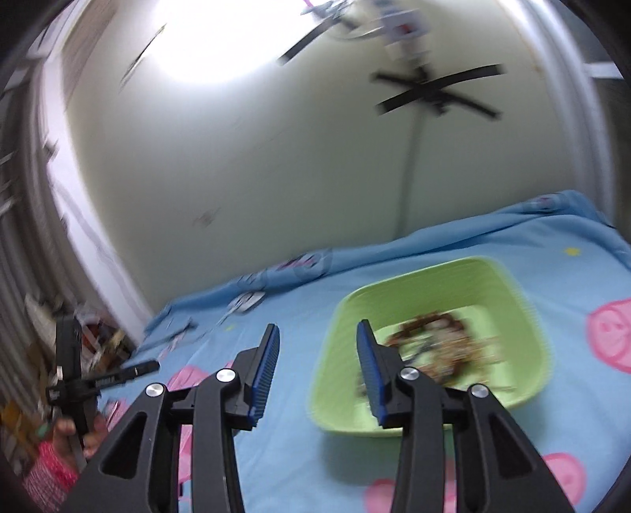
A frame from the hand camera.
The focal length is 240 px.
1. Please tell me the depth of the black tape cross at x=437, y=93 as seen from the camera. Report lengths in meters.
0.257m.
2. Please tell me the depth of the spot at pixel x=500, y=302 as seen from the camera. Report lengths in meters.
0.174m.
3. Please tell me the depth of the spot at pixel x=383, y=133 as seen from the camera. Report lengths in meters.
0.323m.
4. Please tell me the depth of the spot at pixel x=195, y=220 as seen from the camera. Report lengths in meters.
0.507m.
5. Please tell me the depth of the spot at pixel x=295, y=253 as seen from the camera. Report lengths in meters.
0.480m.
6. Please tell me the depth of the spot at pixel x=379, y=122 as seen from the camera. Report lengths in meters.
0.316m.
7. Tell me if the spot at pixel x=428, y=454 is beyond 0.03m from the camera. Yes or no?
Yes.
